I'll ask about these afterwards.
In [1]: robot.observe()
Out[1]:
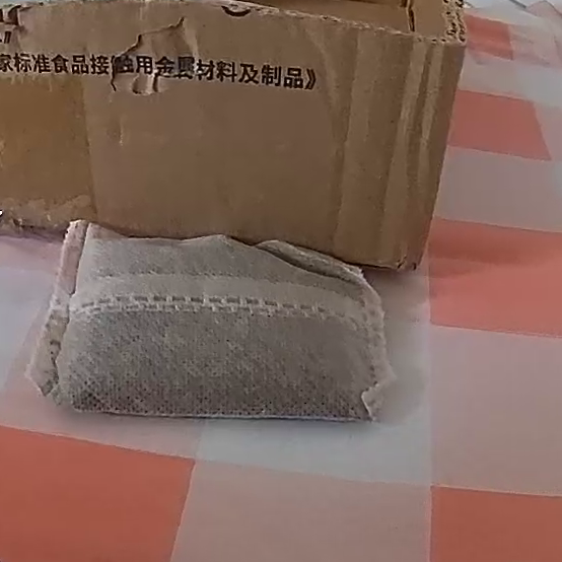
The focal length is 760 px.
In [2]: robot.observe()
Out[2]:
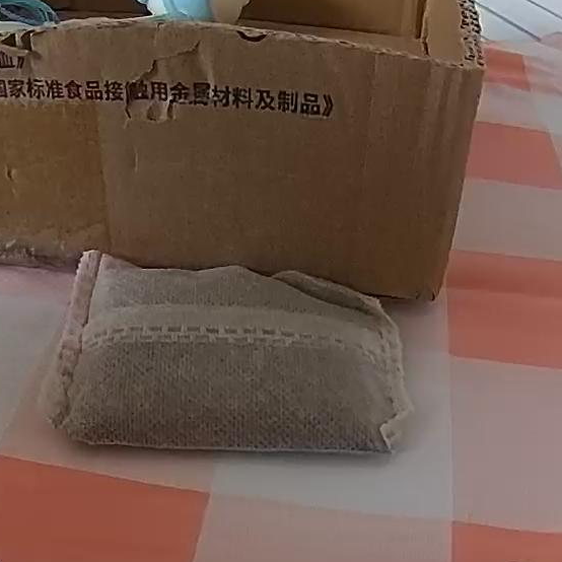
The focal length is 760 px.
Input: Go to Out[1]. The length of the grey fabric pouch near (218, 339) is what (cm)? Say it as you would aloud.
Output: nine centimetres
